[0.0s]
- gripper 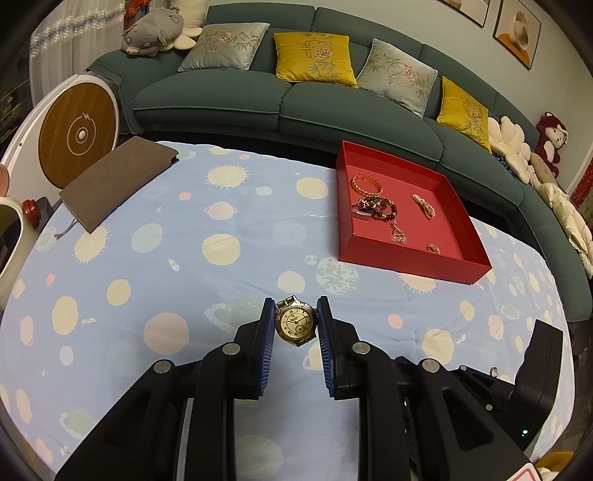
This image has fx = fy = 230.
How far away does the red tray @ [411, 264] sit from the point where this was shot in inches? 10.4
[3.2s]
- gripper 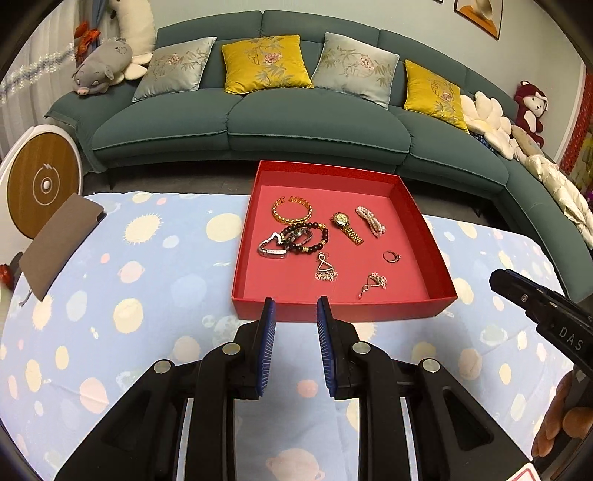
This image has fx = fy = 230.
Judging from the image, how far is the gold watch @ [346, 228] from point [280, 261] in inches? 4.4
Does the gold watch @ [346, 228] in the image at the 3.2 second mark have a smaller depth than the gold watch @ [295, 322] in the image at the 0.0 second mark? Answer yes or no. No.
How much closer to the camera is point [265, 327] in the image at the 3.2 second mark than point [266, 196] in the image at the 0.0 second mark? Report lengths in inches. 9.0
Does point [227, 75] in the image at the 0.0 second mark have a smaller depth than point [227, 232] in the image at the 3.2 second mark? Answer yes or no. No.
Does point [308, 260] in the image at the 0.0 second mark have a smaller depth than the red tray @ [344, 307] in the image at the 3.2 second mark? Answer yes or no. No.
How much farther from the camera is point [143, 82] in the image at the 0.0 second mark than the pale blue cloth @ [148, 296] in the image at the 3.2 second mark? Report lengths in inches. 17.9
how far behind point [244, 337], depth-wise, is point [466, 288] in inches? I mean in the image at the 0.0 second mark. 7.7
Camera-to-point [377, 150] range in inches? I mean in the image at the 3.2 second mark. 30.5
